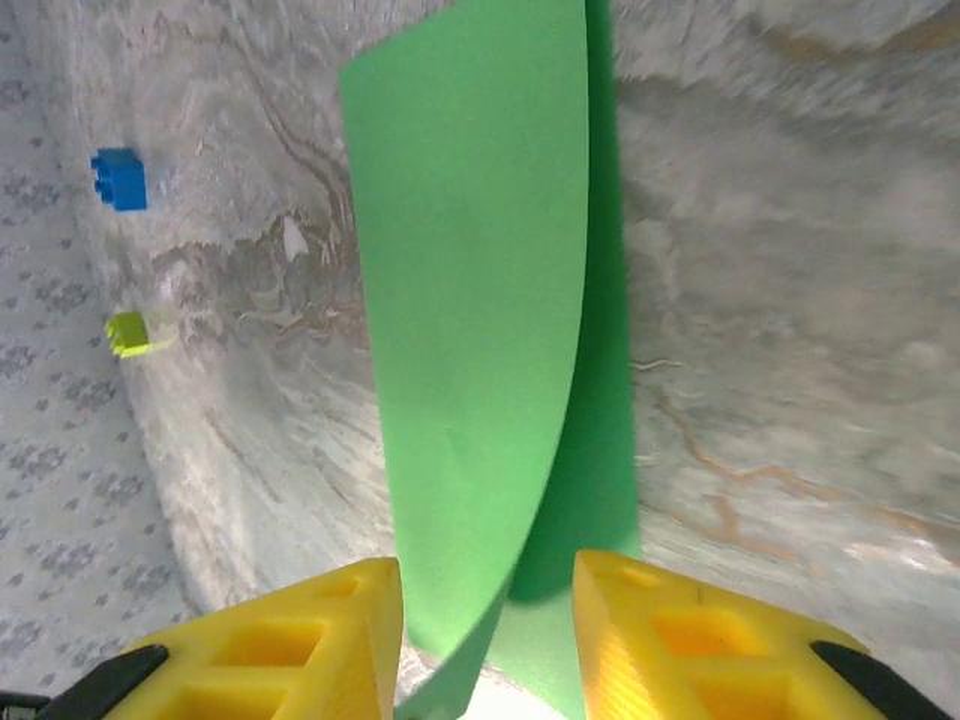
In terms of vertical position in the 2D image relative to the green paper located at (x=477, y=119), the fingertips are further down.
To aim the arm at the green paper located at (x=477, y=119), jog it 2 millimeters left and 64 millimeters up.
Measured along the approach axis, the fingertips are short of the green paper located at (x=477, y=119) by 87 millimeters.
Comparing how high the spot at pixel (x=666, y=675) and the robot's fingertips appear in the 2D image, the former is lower.
